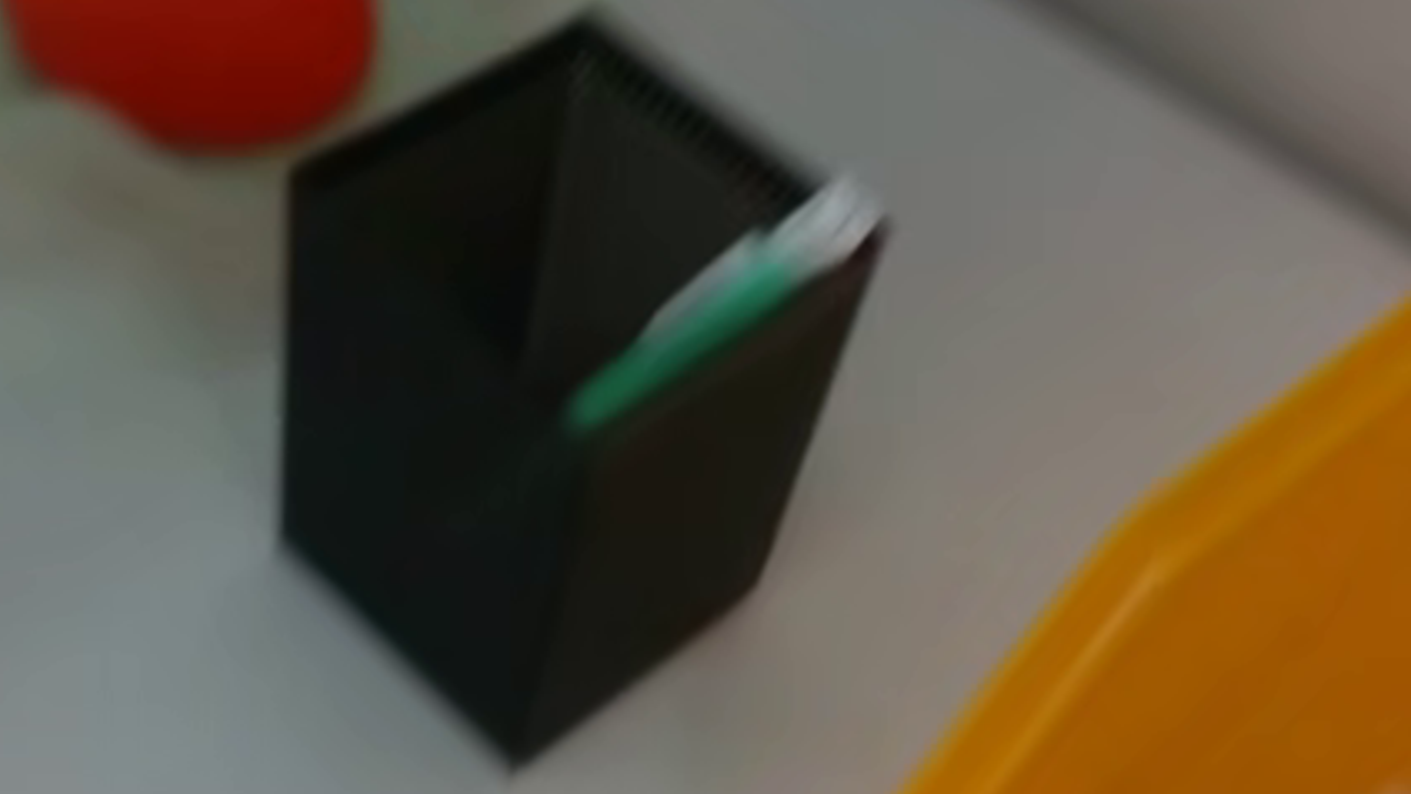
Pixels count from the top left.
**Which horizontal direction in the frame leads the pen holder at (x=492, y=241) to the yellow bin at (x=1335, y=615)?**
right

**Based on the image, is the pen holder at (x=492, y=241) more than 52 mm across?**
yes

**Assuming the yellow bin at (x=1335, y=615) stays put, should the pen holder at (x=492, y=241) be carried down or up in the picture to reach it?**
down

